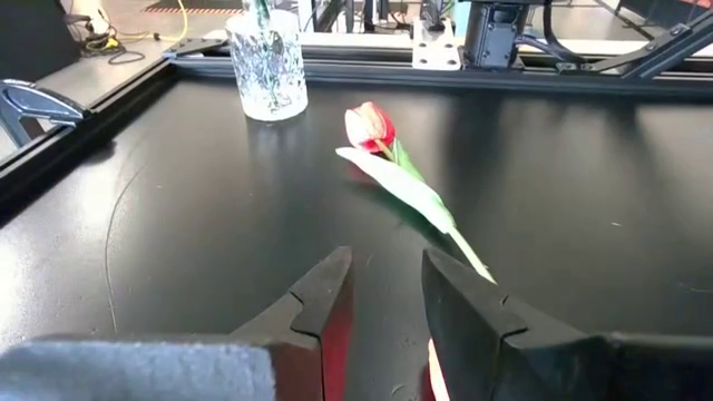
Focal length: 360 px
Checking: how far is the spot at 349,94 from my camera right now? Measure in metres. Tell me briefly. In this image, the depth of the spot at 349,94 is roughly 0.377 metres.
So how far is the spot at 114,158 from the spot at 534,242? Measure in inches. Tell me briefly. Between the spot at 114,158 and the spot at 534,242, the distance is 12.7 inches.
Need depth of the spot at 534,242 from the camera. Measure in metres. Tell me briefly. Seen from the camera, the spot at 534,242 lies at a depth of 0.217 metres.
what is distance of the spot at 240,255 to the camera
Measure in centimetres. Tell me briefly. The distance from the camera to the spot at 240,255 is 21.4 centimetres.
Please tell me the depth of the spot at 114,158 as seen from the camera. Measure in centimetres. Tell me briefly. The z-distance from the camera to the spot at 114,158 is 29.6 centimetres.
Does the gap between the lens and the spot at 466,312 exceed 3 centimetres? yes
